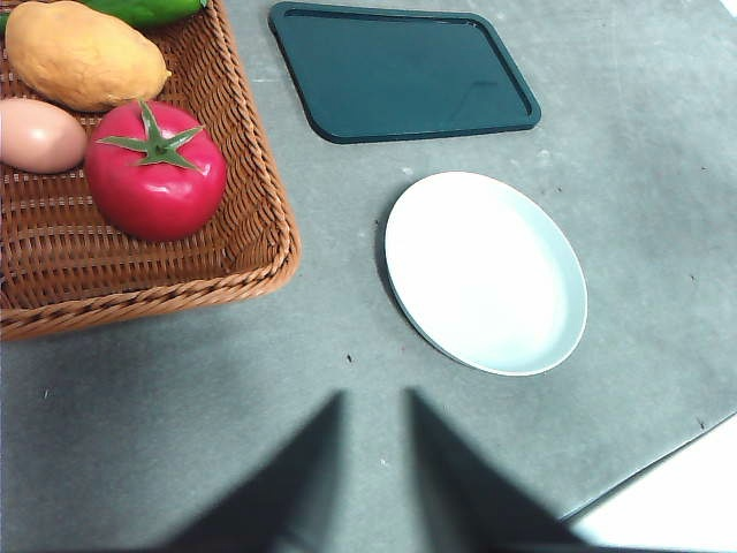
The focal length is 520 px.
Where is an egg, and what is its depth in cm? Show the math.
Location: (40, 135)
Edge pixels: (43, 103), (43, 173)
Size in pixels = 173 - 103 = 70 px
Physical size ≈ 4.2 cm
Depth = focal length · physical size / size in pixels = 520 · 4.2 / 70 = 31.2 cm
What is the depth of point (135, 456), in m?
0.294
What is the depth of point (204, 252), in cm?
35.7
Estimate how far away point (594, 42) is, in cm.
70.0
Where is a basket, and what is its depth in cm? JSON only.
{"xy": [259, 236], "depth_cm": 33.4}
